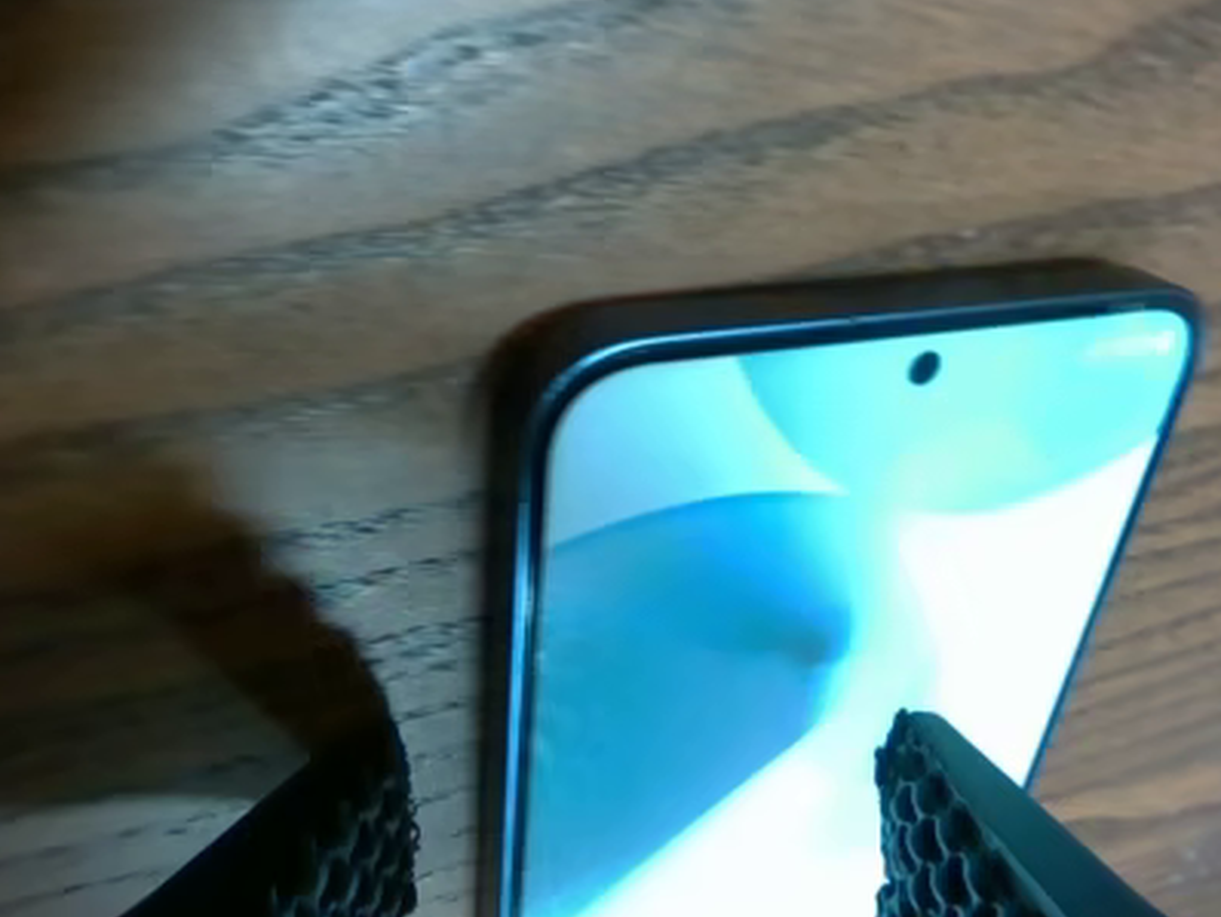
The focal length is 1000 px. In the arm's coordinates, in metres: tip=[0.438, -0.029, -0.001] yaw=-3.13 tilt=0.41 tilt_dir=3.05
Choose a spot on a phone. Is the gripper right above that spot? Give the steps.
Phone: pixel (826, 467)
Where the gripper would land: (594, 765)
Error right in the image ≈ 0.021 m
Error up in the image ≈ 0.030 m
Image right, in the arm's axes = (cos(yaw), sin(yaw)) = (cos(-3.13), sin(-3.13)) = (-1.000, -0.012)
Image up, in the arm's axes = (-sin(yaw), cos(yaw)) = (0.012, -1.000)
Move = error right × image right + error up × image up = 0.021 × (-1.000, -0.012) + 0.030 × (0.012, -1.000) = (-0.021, -0.030) m
Target = tip + move = (0.438, -0.029) + (-0.021, -0.030) = (0.417, -0.059) m
Distance to move = √((-0.021)² + (-0.030)²) = 0.037 m
Lined up (within 0.02 m)? 0.037 ≥ 0.02, so no
